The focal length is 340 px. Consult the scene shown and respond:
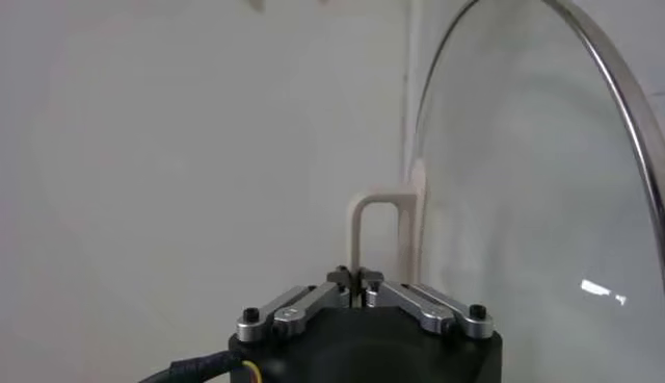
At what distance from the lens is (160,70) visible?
0.57 metres

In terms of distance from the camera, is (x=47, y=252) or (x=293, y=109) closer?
(x=293, y=109)

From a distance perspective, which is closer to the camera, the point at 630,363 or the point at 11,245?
the point at 630,363

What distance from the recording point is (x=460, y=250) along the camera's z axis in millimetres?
324

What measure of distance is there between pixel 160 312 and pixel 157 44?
506mm

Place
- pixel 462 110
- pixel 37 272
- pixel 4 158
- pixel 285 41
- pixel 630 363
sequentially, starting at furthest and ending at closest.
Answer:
pixel 37 272 → pixel 4 158 → pixel 285 41 → pixel 462 110 → pixel 630 363

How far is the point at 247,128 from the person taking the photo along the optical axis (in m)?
0.59

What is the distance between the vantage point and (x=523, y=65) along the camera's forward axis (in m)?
0.21

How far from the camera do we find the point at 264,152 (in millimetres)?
605

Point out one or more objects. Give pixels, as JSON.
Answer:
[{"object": "cream lid handle", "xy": [374, 200]}]

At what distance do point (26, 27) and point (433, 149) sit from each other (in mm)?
681

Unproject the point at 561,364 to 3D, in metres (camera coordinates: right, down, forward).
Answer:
(0.120, 0.090, 0.179)

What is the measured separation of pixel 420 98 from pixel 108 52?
1.700 ft

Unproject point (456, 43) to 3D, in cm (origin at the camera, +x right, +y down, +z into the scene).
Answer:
(11.8, -14.8, 33.2)

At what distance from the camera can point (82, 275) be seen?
66.8 centimetres

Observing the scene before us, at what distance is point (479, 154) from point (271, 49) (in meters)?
0.42

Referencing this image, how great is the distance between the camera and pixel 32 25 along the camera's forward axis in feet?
1.83

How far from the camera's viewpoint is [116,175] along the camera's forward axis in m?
0.62
